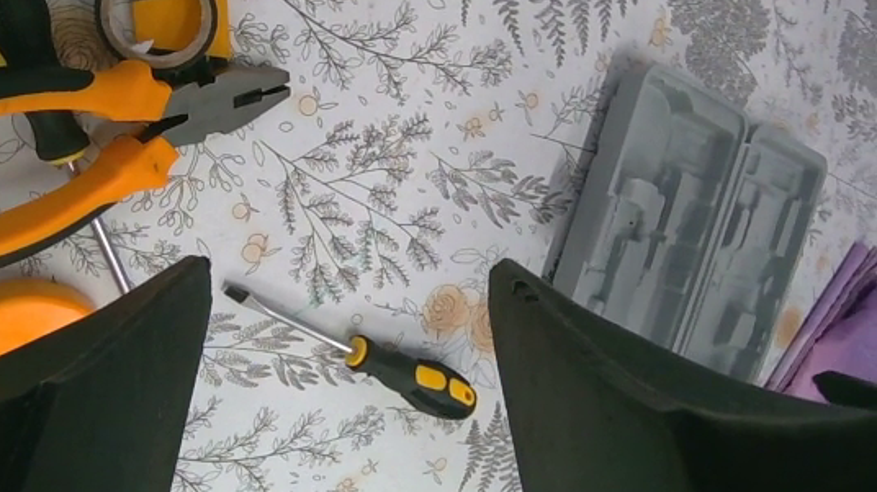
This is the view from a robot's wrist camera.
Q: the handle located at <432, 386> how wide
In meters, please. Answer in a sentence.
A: The true width of the handle located at <432, 386> is 0.021 meters.
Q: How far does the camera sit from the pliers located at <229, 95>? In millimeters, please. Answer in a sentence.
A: The pliers located at <229, 95> lies at roughly 244 millimeters from the camera.
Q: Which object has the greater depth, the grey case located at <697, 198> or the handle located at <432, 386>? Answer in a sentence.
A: In this photo, of the grey case located at <697, 198> and the handle located at <432, 386>, the more distant one is the grey case.
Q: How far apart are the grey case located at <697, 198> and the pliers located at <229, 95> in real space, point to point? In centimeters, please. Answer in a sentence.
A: A string stretched from the grey case located at <697, 198> to the pliers located at <229, 95> would measure 32.3 centimeters.
